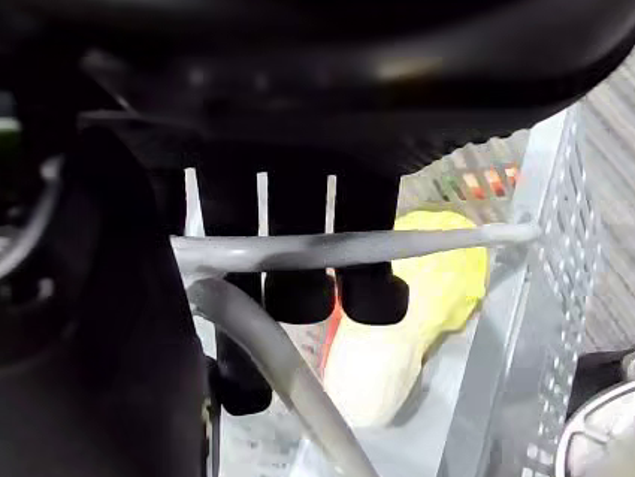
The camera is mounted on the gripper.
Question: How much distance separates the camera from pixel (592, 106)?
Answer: 63.4 centimeters

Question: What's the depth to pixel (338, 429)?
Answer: 12.0 centimeters

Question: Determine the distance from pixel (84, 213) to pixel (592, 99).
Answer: 74.2 centimeters

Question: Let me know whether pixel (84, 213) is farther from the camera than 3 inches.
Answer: no

